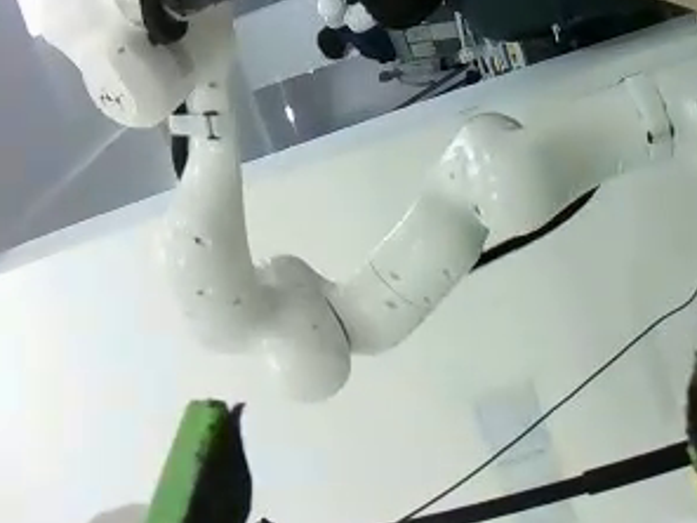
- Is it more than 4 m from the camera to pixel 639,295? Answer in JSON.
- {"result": false}
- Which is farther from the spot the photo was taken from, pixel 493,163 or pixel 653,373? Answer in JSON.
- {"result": "pixel 653,373"}
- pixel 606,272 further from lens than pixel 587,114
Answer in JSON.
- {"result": true}
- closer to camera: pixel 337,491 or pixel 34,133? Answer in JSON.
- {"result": "pixel 337,491"}
